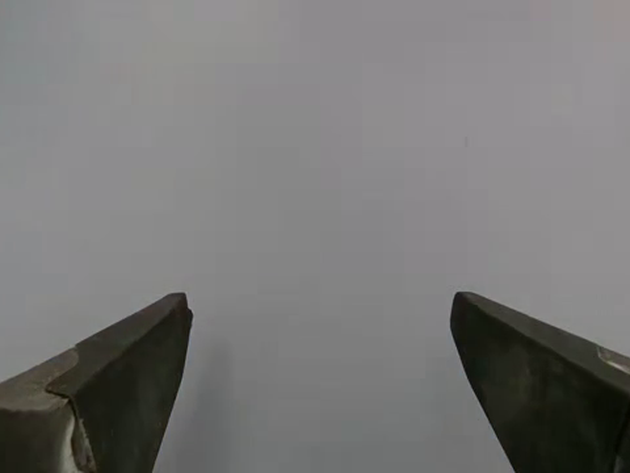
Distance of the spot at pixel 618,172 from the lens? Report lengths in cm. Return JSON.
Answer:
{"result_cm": 18.3}
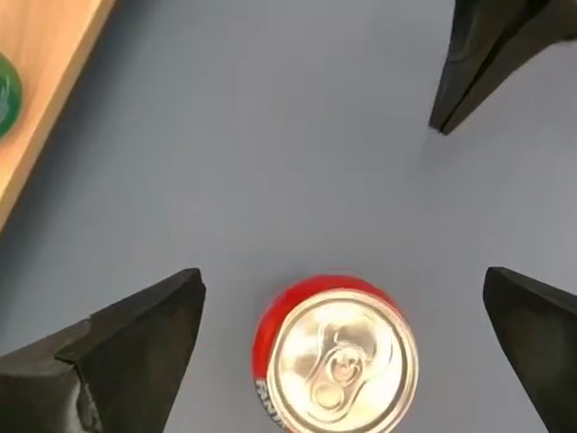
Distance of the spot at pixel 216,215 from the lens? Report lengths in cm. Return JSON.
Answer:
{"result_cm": 25.9}
